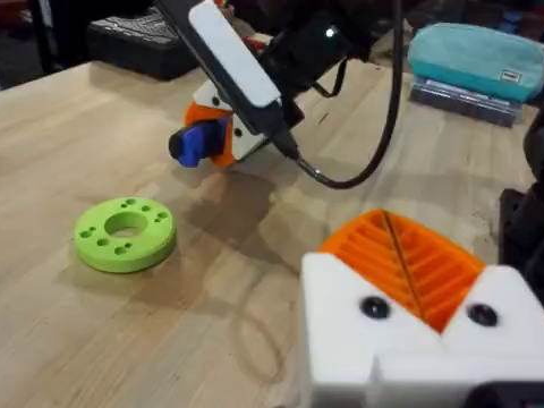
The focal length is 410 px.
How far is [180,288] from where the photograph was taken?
0.36 m

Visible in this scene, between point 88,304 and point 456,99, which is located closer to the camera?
point 88,304

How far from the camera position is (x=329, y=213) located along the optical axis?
46.7 cm

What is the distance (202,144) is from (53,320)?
0.741 feet

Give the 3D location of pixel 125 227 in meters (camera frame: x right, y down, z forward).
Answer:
(-0.143, 0.023, 0.407)

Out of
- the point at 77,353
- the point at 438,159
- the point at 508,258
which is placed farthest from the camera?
the point at 438,159

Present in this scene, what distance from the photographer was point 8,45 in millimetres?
3010

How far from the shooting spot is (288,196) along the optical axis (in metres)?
0.48

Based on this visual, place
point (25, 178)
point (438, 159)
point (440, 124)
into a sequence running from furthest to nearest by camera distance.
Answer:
point (440, 124), point (438, 159), point (25, 178)

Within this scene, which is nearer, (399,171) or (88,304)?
(88,304)

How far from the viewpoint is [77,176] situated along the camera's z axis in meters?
0.47

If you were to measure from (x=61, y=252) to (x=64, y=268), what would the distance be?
21 millimetres

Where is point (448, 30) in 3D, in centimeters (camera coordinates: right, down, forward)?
(32.5, -32.1, 75.5)

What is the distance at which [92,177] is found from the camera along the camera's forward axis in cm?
47.2

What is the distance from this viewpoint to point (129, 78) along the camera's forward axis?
701mm

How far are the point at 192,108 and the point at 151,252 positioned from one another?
0.19m

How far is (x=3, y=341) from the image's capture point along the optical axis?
0.994 ft

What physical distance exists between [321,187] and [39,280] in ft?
1.02

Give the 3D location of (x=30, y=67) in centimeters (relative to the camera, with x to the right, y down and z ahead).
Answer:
(-157.8, -89.1, 274.8)

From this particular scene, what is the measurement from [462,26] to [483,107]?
16.6cm

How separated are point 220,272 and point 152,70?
457mm

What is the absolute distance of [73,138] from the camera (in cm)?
53.3

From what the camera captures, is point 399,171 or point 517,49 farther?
point 517,49
